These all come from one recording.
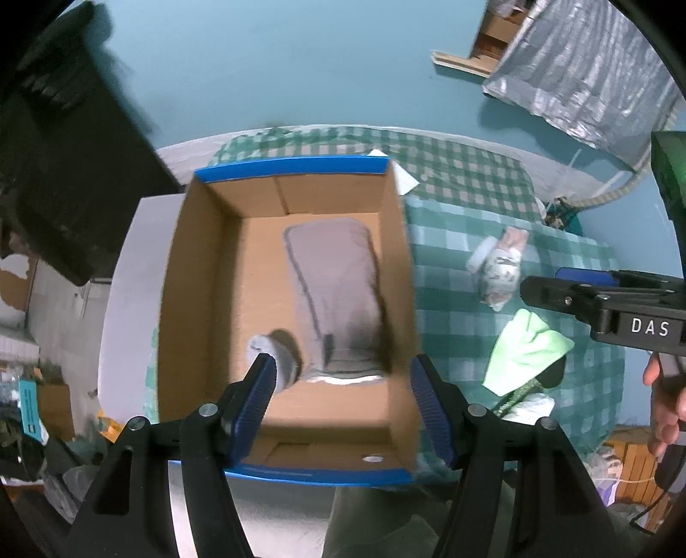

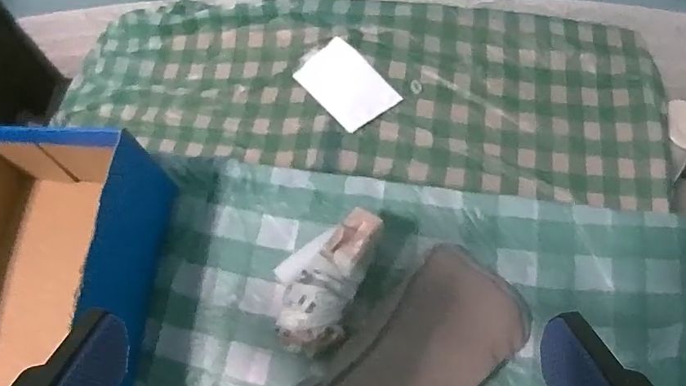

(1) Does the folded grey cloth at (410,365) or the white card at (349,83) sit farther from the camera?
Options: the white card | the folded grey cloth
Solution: the white card
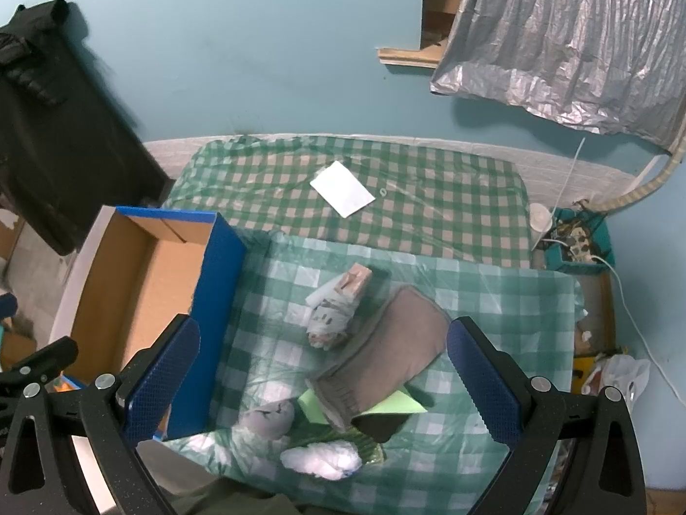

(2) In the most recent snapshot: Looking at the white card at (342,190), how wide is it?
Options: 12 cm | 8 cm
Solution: 12 cm
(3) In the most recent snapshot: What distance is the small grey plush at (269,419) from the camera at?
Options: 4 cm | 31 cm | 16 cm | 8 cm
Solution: 31 cm
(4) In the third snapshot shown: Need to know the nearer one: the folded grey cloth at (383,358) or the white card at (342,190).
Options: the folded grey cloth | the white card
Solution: the folded grey cloth
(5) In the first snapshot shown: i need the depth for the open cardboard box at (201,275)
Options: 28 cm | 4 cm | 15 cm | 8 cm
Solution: 28 cm
